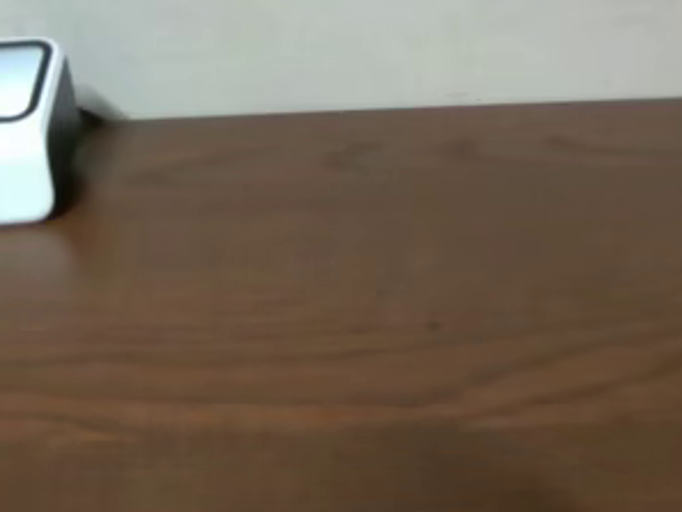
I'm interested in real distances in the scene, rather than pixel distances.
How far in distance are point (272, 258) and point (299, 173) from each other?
104 millimetres

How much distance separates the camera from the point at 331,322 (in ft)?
1.269

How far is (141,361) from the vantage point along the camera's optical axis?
0.367 m

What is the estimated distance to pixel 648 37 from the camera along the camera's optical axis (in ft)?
1.905

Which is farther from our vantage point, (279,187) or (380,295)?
(279,187)

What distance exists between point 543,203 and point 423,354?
6.57 inches

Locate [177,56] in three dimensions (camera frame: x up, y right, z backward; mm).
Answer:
(159, -130, -586)

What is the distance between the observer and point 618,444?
31.2 cm

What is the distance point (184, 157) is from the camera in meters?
0.551

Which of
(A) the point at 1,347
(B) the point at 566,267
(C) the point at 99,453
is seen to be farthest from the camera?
(B) the point at 566,267

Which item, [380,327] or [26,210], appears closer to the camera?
[380,327]

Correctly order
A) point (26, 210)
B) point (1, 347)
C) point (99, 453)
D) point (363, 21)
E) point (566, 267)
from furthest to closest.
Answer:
point (363, 21) > point (26, 210) > point (566, 267) > point (1, 347) > point (99, 453)

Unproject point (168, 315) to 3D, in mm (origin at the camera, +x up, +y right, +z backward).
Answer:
(-31, -91, -396)

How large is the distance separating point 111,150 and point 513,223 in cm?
30.9

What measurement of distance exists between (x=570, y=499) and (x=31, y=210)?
14.16 inches

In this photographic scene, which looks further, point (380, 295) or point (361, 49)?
point (361, 49)

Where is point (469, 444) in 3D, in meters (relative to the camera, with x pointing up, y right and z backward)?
(-0.079, 0.054, -0.316)

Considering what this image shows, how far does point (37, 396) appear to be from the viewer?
0.349m

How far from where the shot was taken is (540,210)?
0.472 m

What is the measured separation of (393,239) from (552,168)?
0.469 feet

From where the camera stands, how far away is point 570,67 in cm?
59.4

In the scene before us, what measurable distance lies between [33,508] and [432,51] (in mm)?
436

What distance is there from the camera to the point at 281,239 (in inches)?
17.80
